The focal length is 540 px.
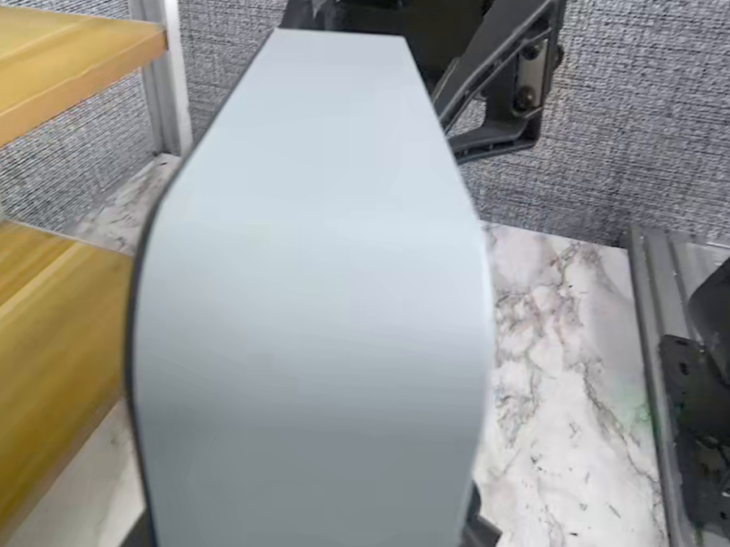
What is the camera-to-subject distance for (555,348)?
60.7 cm

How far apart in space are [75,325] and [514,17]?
0.994 feet

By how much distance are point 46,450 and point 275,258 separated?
28.7cm

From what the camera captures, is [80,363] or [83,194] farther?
[83,194]

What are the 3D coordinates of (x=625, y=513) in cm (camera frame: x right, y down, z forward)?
(20.2, 17.5, 48.2)

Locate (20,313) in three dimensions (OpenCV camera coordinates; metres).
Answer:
(-0.229, 0.025, 0.337)

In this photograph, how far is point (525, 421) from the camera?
53.5 centimetres

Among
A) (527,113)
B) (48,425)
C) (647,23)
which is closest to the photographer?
(527,113)

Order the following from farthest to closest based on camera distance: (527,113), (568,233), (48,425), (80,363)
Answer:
(568,233), (80,363), (48,425), (527,113)

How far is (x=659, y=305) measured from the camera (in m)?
0.66

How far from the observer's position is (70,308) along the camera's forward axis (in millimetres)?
345

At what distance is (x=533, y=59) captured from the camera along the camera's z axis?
223 mm

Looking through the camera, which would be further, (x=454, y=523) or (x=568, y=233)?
(x=568, y=233)

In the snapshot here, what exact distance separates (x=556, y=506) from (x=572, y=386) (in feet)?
0.42

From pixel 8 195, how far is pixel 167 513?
0.74 m

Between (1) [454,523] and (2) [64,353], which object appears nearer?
(1) [454,523]

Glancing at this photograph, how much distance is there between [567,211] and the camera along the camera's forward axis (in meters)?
0.80

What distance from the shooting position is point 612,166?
747mm

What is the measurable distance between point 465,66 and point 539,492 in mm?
379

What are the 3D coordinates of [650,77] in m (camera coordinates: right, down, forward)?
(0.331, -0.220, 0.675)

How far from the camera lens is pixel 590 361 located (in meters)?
0.60

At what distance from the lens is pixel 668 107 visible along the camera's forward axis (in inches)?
27.13

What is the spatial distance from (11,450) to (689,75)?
2.438 ft
